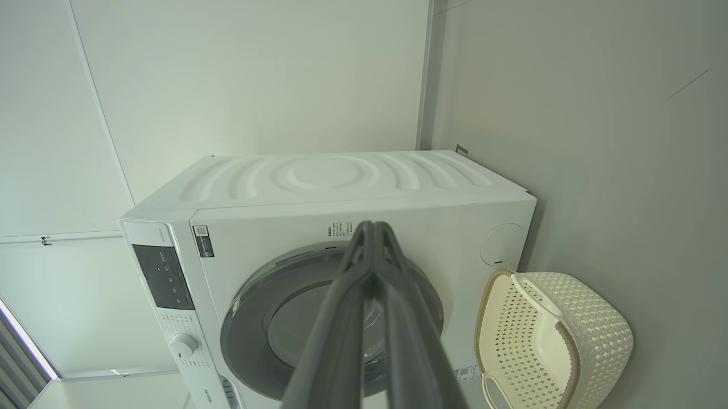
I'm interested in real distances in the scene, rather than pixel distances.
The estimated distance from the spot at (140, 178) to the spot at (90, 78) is 34.2cm.
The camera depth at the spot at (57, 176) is 97.3cm.
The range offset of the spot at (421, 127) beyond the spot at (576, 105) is 64.1cm.
